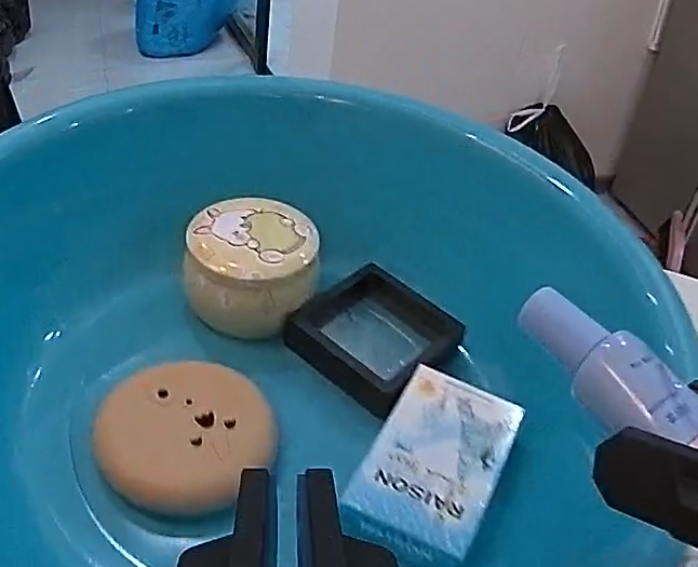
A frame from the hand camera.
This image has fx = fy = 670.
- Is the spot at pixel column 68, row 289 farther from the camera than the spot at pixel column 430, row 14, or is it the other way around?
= spot at pixel column 430, row 14
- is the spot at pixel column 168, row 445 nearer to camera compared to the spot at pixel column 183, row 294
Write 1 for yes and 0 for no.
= 1
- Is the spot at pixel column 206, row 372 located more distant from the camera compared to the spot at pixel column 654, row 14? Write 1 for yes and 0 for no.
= 0
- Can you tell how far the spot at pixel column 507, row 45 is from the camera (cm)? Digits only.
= 149.8
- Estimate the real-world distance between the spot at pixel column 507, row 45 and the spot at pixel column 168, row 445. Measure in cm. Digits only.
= 146.2
